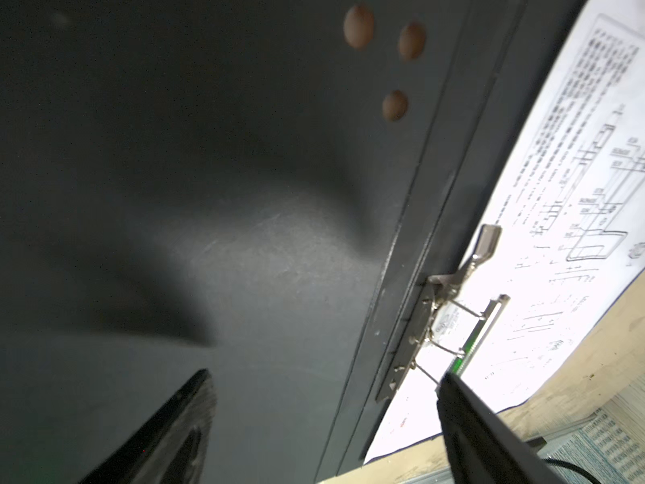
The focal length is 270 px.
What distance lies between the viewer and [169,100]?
0.214ft

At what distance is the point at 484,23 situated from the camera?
0.246 ft

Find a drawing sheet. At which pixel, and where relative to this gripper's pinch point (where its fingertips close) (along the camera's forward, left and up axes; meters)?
(588, 168), offset (0.029, -0.125, 0.083)

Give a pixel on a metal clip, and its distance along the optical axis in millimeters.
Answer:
[443,301], 140 millimeters

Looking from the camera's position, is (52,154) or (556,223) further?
(556,223)

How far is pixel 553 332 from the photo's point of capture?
0.222 m

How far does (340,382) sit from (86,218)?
0.134 meters

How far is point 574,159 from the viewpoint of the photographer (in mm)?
117

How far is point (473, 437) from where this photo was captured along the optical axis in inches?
2.74

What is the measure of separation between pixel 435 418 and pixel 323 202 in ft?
0.767

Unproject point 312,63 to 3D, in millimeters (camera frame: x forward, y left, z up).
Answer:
(69, 2, 43)

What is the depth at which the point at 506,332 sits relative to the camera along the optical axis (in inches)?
7.50

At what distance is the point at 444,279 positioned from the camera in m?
0.131

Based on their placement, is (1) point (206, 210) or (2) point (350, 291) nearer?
(1) point (206, 210)

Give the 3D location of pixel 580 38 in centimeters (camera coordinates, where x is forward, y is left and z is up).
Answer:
(8.7, -9.0, 6.6)

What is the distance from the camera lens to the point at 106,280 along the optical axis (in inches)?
3.28

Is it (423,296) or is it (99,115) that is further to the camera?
(423,296)

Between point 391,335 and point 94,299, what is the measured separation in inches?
4.96

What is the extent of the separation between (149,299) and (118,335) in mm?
18
